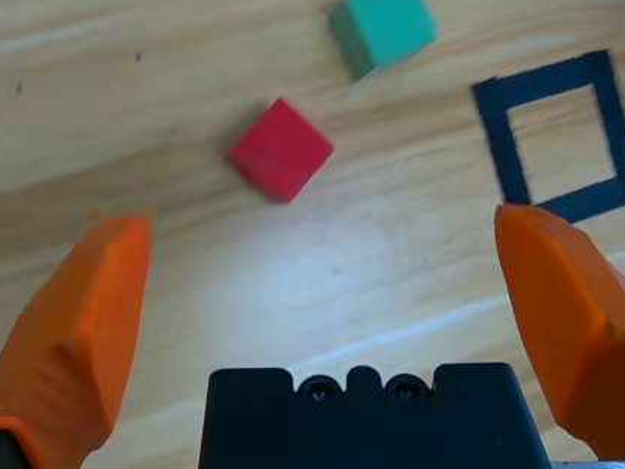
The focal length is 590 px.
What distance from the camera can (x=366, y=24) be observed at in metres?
0.305

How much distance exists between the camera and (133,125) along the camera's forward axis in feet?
1.052

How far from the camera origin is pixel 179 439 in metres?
0.332

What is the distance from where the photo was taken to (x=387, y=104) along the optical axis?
35.2 centimetres

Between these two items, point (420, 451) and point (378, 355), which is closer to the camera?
point (420, 451)

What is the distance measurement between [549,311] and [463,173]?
256mm

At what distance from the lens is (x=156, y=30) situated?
0.322 meters

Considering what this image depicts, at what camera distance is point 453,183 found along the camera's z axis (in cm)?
36.2

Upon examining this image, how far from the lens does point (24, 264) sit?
0.310 metres

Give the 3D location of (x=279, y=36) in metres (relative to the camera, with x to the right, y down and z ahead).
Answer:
(-0.020, -0.116, 0.336)

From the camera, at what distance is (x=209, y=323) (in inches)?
13.12

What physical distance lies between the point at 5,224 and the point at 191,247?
10.0cm

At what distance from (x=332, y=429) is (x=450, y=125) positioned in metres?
0.312

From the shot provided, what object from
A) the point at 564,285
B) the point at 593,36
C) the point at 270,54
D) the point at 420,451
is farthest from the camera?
the point at 593,36

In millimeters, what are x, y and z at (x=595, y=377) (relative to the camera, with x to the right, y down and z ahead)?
(49, 25, 104)

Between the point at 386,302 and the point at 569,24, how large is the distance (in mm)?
215

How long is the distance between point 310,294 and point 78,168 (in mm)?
149

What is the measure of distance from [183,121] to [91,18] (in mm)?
76

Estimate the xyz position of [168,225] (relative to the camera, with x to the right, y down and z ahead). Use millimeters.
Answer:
(-81, -5, 327)

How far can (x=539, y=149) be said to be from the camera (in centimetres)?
37.4

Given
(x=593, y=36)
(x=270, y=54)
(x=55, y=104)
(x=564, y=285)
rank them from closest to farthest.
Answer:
(x=564, y=285)
(x=55, y=104)
(x=270, y=54)
(x=593, y=36)

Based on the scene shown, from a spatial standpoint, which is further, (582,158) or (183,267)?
(582,158)

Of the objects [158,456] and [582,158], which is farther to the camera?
[582,158]
